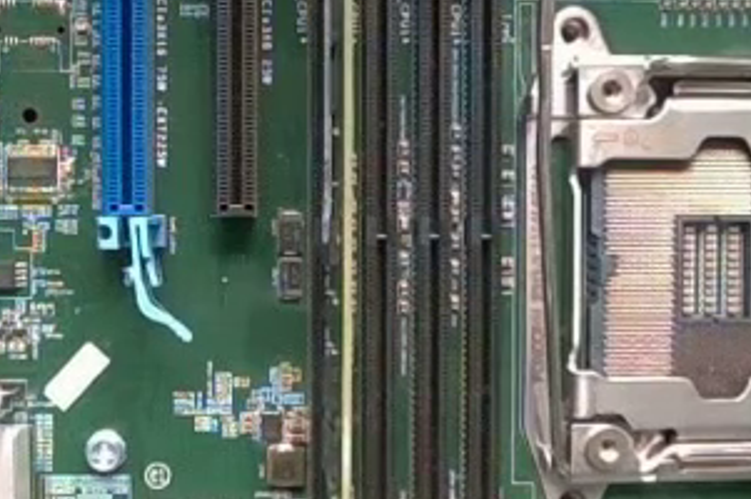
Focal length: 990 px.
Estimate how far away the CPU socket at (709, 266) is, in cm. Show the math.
Physical size: about 8.5 cm
Edges: (704, 59), (716, 481)
Size in the image = sqrt((716 - 704)^2 + (481 - 59)^2) = 422 px
Depth = focal length * physical size / size in the image = 990 * 8.5 / 422 = 19.9 cm
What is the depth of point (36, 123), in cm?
19.3
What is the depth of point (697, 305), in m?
0.198
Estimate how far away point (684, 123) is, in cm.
19.4
